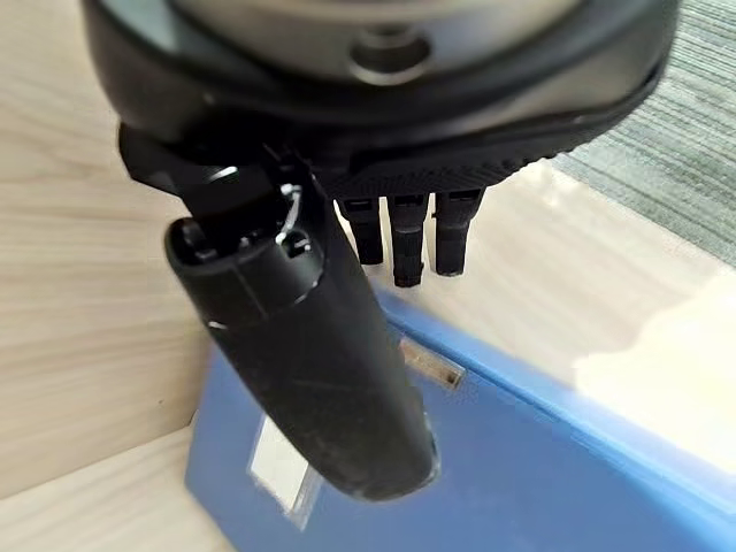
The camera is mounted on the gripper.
Query: Less than 0.3 m from the camera: is that where the spot at pixel (96, 275) is?
Result: yes
Query: How far from the camera would you say the spot at pixel (599, 427) is in meters? Roughly is fine.
Result: 0.14 m
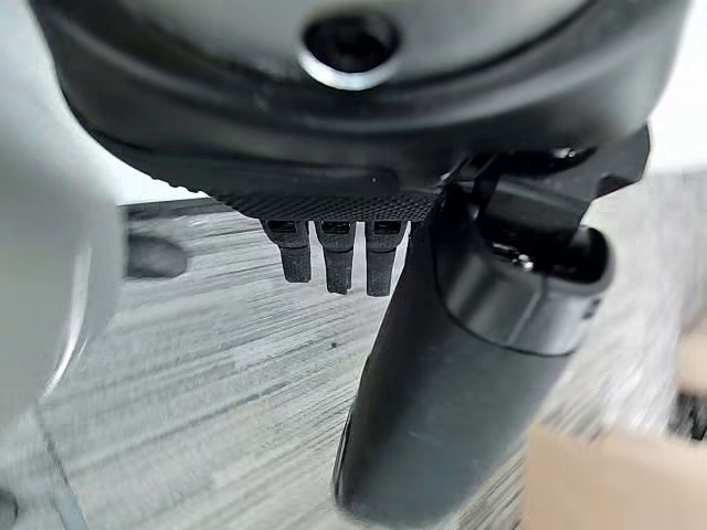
Query: Less than 0.3 m from the camera: is that where the spot at pixel (207, 362) is?
Result: no
Query: How far from the camera would you say the spot at pixel (560, 369) is in meters? Roughly is fine.
Result: 0.06 m
